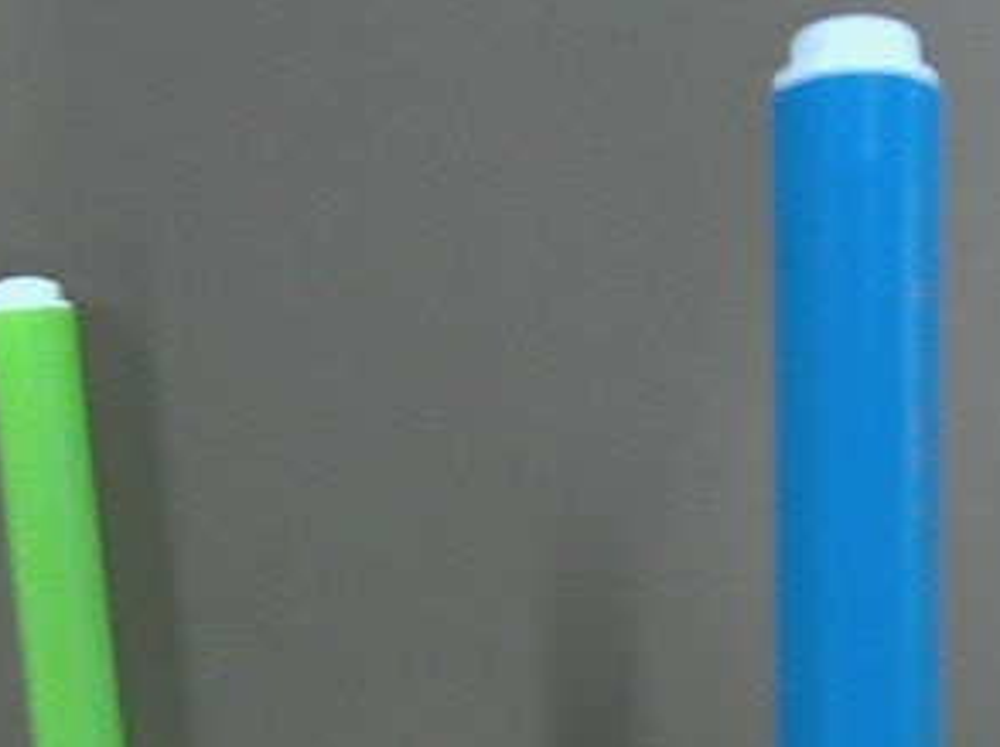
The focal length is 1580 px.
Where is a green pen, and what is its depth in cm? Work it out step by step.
Location: (32, 342)
Edge pixels: (23, 649), (111, 638)
Apparent size = √((111 − 23)² + (649 − 638)²) = 89 px
Physical size ≈ 1.5 cm
Distance = focal length × physical size ÷ apparent size = 1580 × 1.5 ÷ 89 = 26.6 cm
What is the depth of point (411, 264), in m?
0.285
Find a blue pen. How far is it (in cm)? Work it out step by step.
Location: (851, 93)
Edge pixels: (781, 646), (938, 646)
Apparent size = 938 − 781 = 157 px
Physical size ≈ 1.3 cm
Distance = focal length × physical size ÷ apparent size = 1580 × 1.3 ÷ 157 = 13.1 cm
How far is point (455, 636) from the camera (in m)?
0.287
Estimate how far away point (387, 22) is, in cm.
28.3
